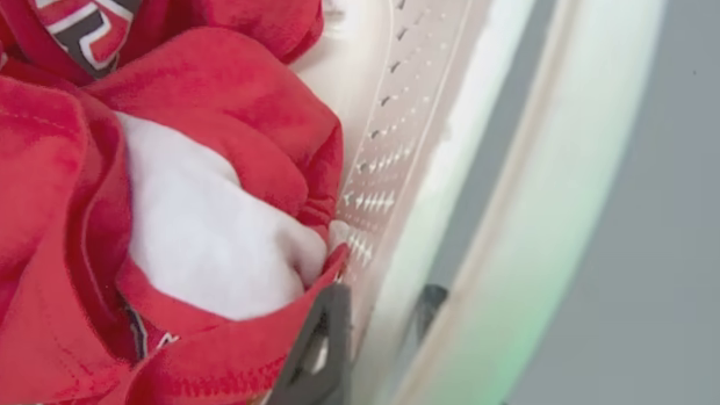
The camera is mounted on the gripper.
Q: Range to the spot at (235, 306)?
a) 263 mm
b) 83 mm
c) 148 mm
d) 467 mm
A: c
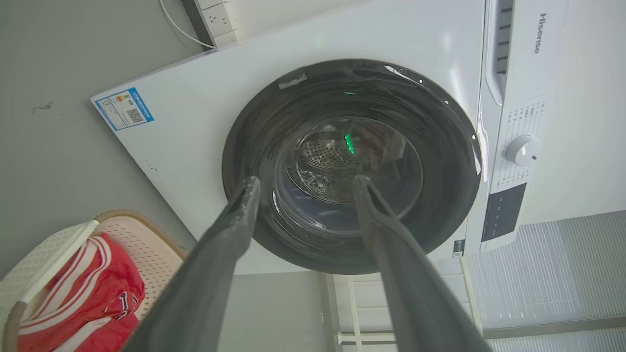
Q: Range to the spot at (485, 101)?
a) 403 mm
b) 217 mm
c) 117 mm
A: a
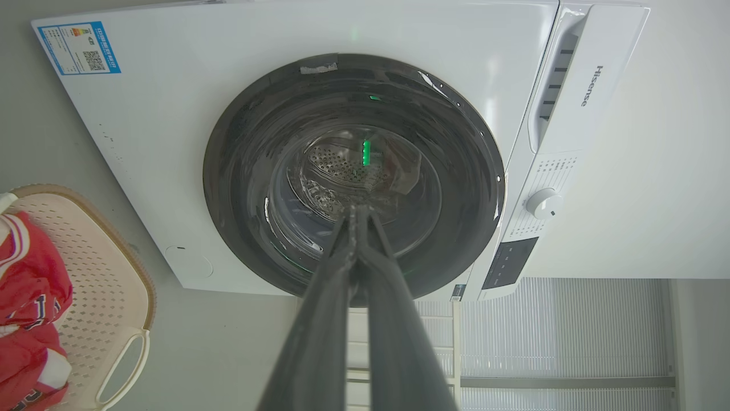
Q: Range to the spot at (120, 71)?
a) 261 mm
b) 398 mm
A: b
